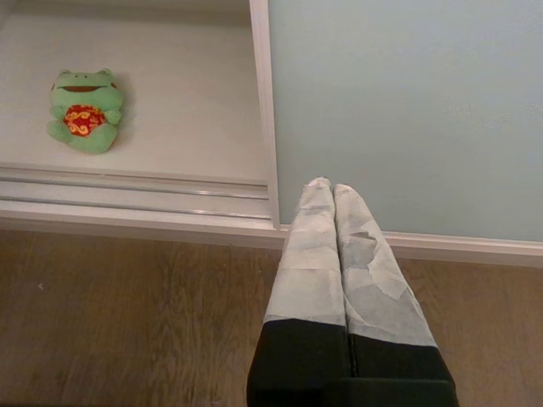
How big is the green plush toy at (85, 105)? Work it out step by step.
Actual span ≈ 15.3 cm
Opposite edges: (81, 150), (89, 73)
Span in pixels = √((89 − 81)² + (150 − 73)²) = 77 px
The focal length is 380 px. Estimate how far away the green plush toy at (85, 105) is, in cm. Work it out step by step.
Depth = focal length × actual span ÷ span in pixels = 380 × 15.3 ÷ 77 = 75.5 cm
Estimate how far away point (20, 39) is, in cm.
86.9
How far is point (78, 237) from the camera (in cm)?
74.1
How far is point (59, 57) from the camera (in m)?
0.846
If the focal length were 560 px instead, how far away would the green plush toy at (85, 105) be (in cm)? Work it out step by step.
Depth = focal length × actual span ÷ span in pixels = 560 × 15.3 ÷ 77 = 111.3 cm
